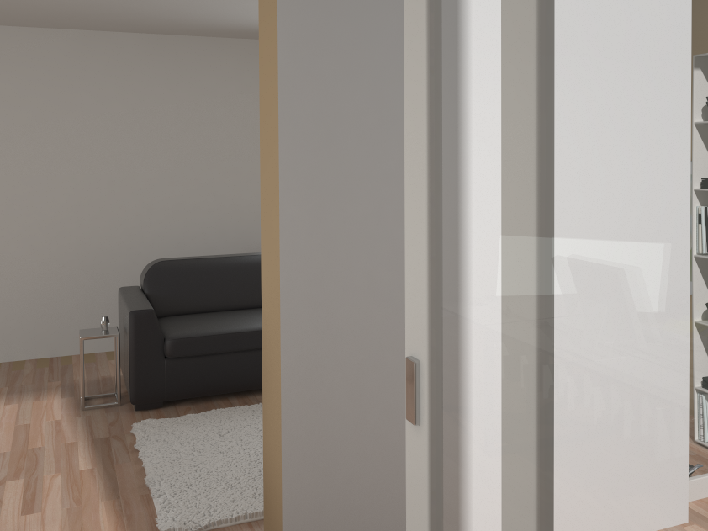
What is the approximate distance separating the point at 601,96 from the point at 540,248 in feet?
1.03

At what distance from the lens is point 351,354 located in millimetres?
2670

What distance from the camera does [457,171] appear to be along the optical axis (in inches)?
63.3

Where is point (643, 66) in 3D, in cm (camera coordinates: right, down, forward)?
(43, -30, 107)

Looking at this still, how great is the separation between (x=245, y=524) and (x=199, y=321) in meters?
2.00

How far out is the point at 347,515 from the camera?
275 cm

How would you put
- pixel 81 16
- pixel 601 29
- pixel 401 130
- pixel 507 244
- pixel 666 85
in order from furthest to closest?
pixel 81 16 > pixel 401 130 > pixel 507 244 > pixel 601 29 > pixel 666 85

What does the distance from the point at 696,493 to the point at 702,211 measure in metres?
0.39

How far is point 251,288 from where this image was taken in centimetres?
558

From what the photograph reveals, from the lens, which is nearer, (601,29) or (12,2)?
(601,29)

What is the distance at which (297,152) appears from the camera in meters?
2.49

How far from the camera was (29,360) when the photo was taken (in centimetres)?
603

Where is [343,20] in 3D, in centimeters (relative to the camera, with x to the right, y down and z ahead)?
(-4, -84, 248)

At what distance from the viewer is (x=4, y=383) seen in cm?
546

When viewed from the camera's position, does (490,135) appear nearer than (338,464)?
Yes

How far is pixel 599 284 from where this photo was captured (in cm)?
121

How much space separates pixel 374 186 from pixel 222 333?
8.47 feet

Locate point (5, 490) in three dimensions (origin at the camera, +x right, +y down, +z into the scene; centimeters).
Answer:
(-169, 108, 378)

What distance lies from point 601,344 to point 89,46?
18.4ft

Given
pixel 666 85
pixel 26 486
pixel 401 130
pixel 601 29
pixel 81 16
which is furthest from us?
pixel 81 16

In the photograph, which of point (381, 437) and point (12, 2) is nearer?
point (381, 437)

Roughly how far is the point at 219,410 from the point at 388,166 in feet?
8.65

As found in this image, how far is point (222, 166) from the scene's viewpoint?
6.39m
